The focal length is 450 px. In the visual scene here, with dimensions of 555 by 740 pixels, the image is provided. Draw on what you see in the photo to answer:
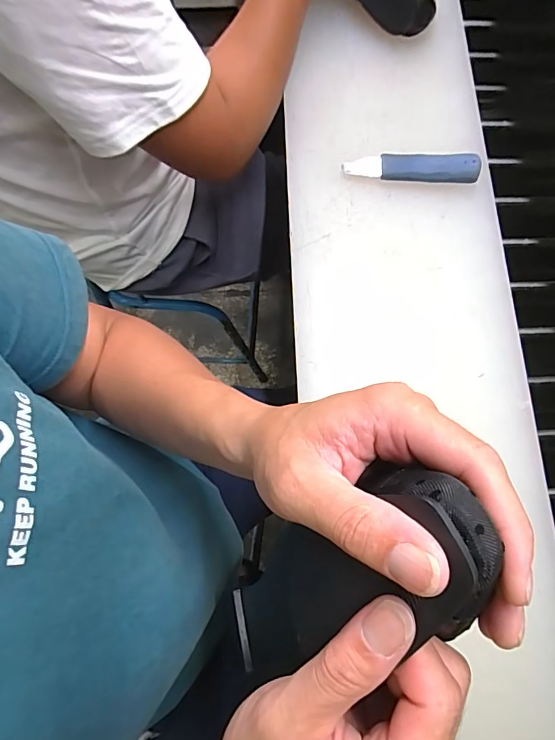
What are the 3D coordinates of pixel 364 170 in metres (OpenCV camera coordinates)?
(0.108, -0.227, 0.525)

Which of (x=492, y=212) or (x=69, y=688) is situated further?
(x=492, y=212)

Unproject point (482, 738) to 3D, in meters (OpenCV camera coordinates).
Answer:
(0.176, 0.313, 0.331)

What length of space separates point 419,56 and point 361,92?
9.7 centimetres

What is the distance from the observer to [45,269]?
33.0 centimetres

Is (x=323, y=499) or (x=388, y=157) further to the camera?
(x=388, y=157)

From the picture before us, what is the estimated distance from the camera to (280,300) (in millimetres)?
1325

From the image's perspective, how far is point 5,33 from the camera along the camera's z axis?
1.195 ft

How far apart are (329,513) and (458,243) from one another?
42.7 centimetres

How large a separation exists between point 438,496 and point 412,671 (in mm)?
76

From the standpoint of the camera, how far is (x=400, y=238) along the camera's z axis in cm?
49.9

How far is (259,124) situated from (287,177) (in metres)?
0.06

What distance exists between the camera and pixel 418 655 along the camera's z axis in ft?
0.54

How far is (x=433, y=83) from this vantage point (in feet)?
1.85

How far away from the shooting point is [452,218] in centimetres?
50.5

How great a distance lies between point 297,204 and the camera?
51.9 cm

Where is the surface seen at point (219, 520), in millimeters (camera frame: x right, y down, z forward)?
(-51, 151, 441)

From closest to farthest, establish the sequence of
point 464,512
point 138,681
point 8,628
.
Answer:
point 464,512, point 8,628, point 138,681

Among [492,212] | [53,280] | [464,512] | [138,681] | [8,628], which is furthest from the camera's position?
[492,212]

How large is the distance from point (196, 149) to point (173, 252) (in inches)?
8.49

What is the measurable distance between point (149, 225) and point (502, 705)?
674 mm

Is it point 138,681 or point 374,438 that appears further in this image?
point 138,681

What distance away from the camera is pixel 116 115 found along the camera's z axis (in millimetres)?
418
